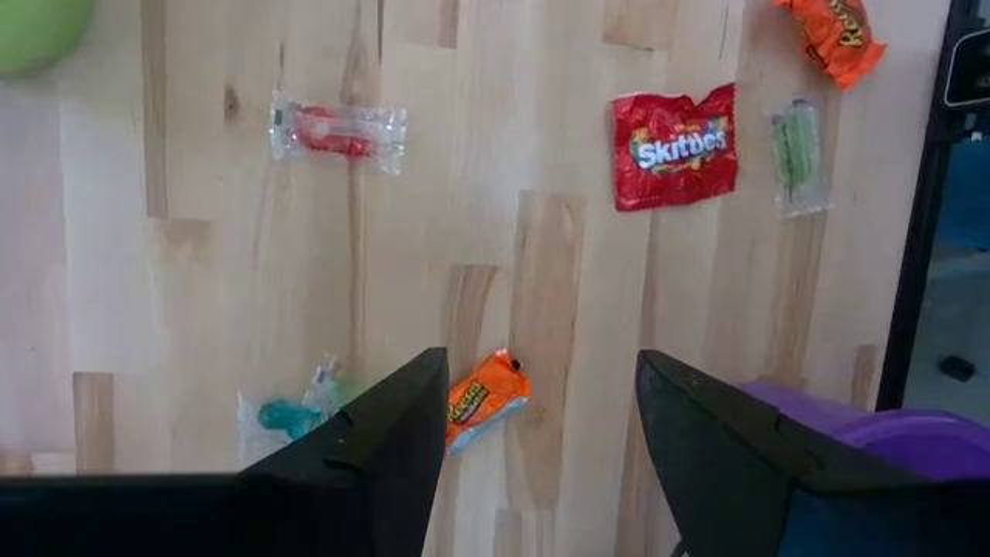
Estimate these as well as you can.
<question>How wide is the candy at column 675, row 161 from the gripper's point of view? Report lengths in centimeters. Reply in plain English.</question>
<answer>I'd estimate 7.7 cm.</answer>
